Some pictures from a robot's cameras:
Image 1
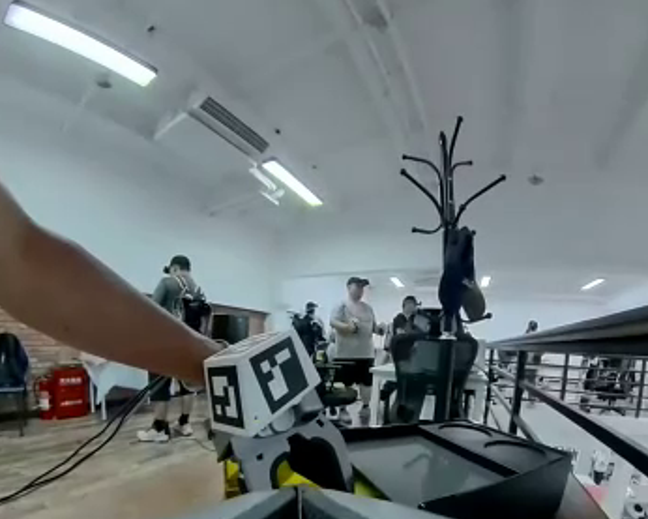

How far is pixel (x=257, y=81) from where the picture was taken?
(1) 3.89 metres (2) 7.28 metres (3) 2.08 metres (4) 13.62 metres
(3)
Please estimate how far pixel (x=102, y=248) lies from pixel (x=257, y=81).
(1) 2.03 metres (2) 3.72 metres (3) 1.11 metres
(1)
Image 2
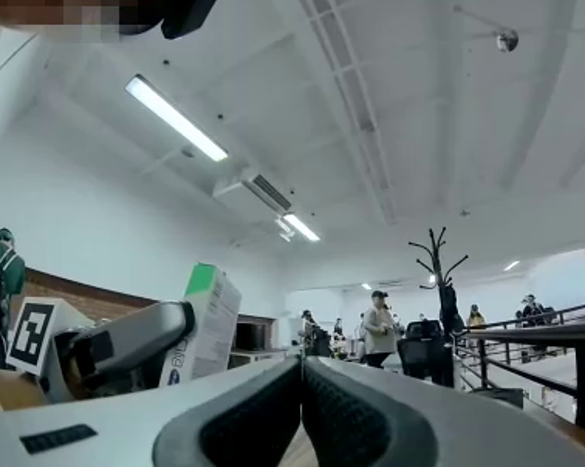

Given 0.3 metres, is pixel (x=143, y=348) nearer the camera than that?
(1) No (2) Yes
(2)
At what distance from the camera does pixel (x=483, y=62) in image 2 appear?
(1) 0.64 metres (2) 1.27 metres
(2)
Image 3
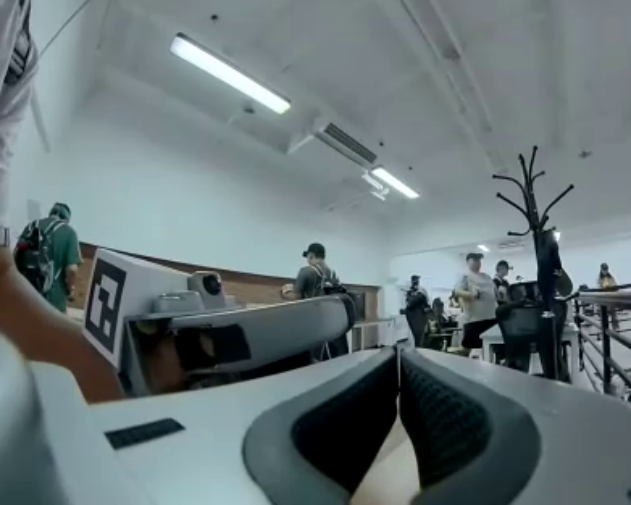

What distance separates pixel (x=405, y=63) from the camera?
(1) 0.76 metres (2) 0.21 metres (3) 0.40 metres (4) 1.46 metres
(4)
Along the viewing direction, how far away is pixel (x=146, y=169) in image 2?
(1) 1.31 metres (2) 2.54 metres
(2)
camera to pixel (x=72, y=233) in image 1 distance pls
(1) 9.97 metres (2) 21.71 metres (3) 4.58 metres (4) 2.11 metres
(4)
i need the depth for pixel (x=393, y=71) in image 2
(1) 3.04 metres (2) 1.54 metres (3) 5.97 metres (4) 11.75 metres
(2)
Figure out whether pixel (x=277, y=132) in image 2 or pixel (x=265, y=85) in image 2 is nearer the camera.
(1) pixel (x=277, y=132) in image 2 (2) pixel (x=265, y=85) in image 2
(2)
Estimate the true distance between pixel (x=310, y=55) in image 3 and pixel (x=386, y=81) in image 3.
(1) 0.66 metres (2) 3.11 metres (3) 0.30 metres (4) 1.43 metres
(1)
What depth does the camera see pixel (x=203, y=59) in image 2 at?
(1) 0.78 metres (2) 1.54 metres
(2)
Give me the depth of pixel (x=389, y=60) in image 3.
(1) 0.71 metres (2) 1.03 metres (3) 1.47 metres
(3)
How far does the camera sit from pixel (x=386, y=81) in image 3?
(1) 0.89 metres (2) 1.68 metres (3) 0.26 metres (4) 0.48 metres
(2)
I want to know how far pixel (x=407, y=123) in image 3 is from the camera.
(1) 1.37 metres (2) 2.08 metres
(2)
